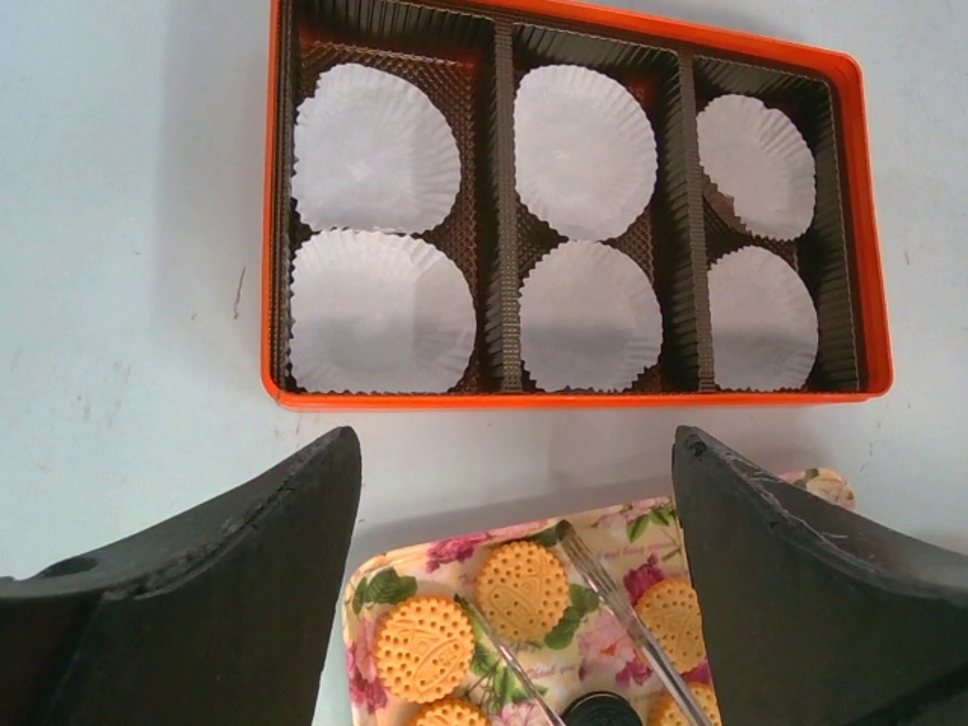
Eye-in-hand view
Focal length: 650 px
With the gripper as reference, the golden cookie @ (x=422, y=634) sits to the left.
Measured left/right from the fingertips, the orange box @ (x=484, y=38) sits 0.7 inches to the left.
In the pointing direction, the distance still to close between the jaws and the golden cookie @ (x=422, y=634) is 0.6 inches.
